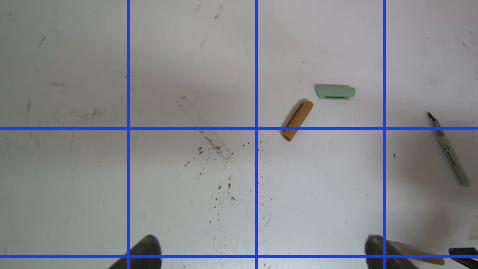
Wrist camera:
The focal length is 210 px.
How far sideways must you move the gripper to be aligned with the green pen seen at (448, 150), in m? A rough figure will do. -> Right: 0.29 metres.
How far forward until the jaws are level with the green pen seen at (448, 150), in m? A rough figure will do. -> 0.22 metres.
